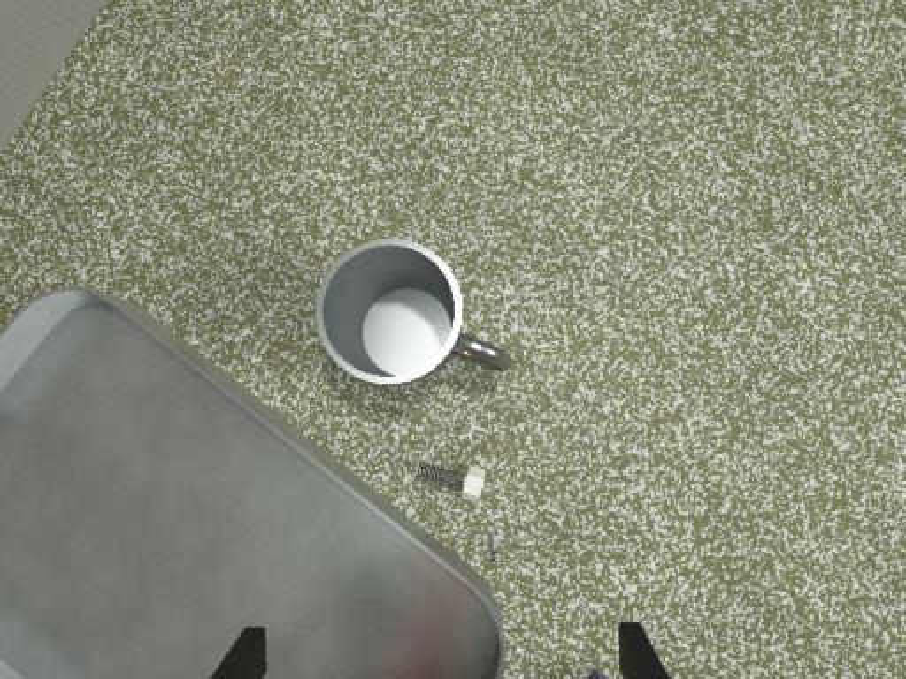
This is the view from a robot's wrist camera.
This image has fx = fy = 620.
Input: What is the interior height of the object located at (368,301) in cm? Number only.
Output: 9.1
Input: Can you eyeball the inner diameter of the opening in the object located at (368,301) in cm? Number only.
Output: 7.0
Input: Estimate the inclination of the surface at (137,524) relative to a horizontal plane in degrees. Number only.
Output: 0
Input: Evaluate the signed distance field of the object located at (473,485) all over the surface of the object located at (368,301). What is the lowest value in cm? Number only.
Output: 5.0
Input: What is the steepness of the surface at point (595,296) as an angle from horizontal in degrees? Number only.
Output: 0
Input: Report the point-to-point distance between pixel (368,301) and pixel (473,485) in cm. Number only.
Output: 13.6
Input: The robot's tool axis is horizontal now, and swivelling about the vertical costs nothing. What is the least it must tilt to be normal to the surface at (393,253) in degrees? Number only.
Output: 2
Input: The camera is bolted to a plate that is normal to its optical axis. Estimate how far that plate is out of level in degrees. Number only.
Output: 7
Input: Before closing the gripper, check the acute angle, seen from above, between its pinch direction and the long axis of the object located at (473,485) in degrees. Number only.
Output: 16
